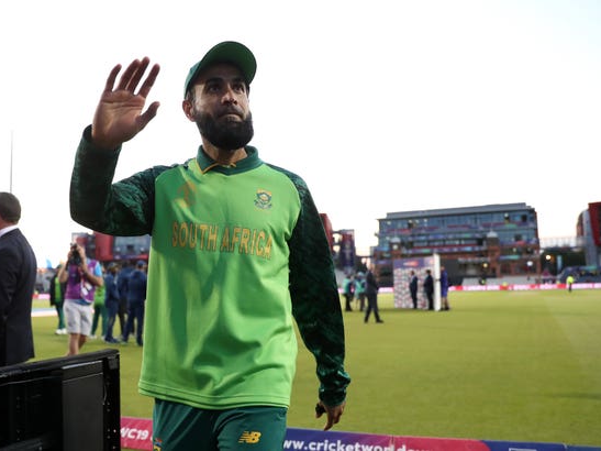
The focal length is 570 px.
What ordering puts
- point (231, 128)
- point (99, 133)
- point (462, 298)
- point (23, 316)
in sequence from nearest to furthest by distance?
point (99, 133) → point (231, 128) → point (23, 316) → point (462, 298)

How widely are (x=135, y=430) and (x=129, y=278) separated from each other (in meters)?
8.75

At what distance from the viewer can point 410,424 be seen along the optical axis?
522 cm

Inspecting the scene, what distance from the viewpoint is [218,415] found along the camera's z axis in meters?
1.84

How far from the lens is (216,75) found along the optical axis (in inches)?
84.0

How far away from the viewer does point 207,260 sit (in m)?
1.93

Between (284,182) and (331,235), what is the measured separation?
181 ft

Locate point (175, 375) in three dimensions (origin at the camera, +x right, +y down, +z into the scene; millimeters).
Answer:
(-418, 501, 1896)

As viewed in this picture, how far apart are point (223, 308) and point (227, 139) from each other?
0.61m

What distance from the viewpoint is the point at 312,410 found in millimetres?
5789

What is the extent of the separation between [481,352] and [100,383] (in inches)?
368

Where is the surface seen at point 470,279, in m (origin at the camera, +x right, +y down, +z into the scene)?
(22.43, 7.17, 75.66)

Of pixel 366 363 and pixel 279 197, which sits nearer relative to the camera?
pixel 279 197

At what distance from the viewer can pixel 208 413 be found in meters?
1.84

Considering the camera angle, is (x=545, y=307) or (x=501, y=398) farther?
(x=545, y=307)

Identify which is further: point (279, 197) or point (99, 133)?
point (279, 197)

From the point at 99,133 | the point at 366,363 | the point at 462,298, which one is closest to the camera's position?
the point at 99,133

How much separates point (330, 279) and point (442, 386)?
537 centimetres

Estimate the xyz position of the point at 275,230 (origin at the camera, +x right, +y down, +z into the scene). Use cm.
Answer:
(-9, 2, 206)

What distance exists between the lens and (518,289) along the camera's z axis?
51440mm

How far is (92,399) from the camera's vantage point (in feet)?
6.93

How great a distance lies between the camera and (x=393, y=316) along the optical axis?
2161cm

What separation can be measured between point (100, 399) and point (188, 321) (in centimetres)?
57
